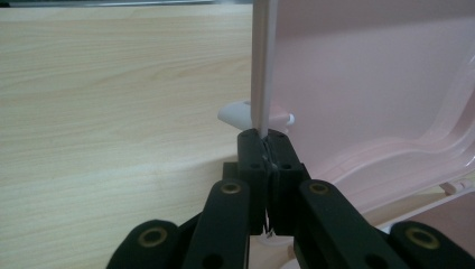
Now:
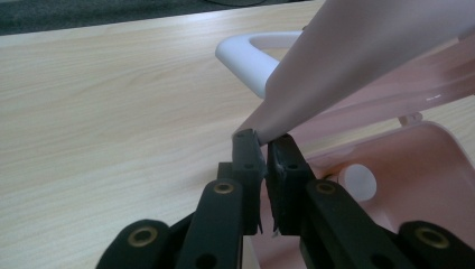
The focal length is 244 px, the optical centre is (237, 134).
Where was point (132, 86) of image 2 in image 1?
[154, 82]
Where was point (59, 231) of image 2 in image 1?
[66, 229]
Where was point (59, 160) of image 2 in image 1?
[72, 155]
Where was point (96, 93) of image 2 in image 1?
[116, 85]
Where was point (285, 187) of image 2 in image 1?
on the gripper
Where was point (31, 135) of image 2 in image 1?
[46, 123]
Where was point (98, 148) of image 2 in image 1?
[112, 146]
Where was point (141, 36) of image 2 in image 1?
[169, 24]
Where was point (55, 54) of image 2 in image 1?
[77, 35]
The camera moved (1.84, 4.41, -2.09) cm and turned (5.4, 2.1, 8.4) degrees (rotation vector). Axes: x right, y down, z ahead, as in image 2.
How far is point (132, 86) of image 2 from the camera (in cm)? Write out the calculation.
In image 1: (154, 82)
Lens distortion: small
With the camera's turn undone = (154, 82) rotated by (-5.4, -2.1, -8.4) degrees = (140, 118)
Shift in y = 118 − 86 = 32 px
Pixels from centre = 118 − 134 = -16 px
Depth = (focal length × move down − pixels from centre × move ahead) / shift = (244 × 4.41 − (-16) × (-2.09)) / 32 = (1076.04 − 33.44) / 32 = 1042.6 / 32 = 32.6 cm
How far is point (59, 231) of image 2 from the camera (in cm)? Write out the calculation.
In image 1: (66, 229)
Lens distortion: small
With the camera's turn undone = (66, 229) rotated by (-5.4, -2.1, -8.4) degrees = (62, 287)
Shift in y = 287 − 231 = 56 px
Pixels from centre = 287 − 134 = 153 px
Depth = (focal length × move down − pixels from centre × move ahead) / shift = (244 × 4.41 − 153 × (-2.09)) / 56 = (1076.04 − (-319.77)) / 56 = 1395.81 / 56 = 24.9 cm
